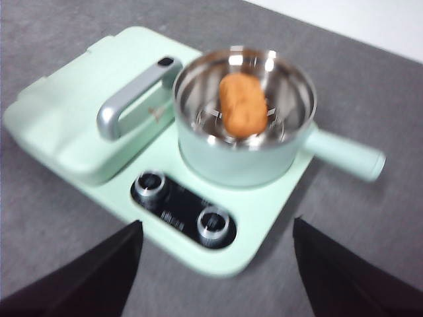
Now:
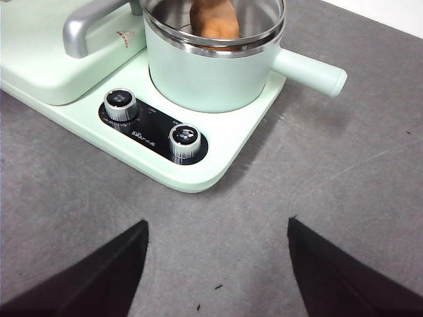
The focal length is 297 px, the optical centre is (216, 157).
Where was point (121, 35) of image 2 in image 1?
[152, 113]
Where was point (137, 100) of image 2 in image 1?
[166, 179]
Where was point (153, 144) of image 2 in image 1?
[182, 225]
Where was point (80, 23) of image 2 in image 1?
[113, 110]
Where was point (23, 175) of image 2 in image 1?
[61, 249]
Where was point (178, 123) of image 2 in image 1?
[206, 204]
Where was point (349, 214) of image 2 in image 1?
hidden
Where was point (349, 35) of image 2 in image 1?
[388, 79]
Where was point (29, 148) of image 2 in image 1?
[67, 220]
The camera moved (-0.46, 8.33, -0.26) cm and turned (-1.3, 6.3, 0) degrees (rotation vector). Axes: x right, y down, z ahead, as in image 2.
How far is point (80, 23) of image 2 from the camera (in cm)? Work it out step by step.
In image 1: (113, 110)
Lens distortion: small
With the camera's turn undone = (113, 110) rotated by (1.3, -6.3, 0) degrees = (74, 101)
Parallax in y = 101 - 23 = 78 px
Pixels from centre = 101 - 157 = -56 px
Depth = (focal length · move down - pixels from centre · move ahead) / parallax = (297 · 8.33 - (-56) · (-0.26)) / 78 = (2474.01 - 14.56) / 78 = 2459.45 / 78 = 31.5 cm
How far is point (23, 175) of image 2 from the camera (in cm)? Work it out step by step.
In image 1: (61, 249)
Lens distortion: small
With the camera's turn undone = (61, 249) rotated by (1.3, -6.3, 0) degrees = (18, 248)
Parallax in y = 248 - 175 = 73 px
Pixels from centre = 248 - 157 = 91 px
Depth = (focal length · move down - pixels from centre · move ahead) / parallax = (297 · 8.33 - 91 · (-0.26)) / 73 = (2474.01 - (-23.66)) / 73 = 2497.67 / 73 = 34.2 cm
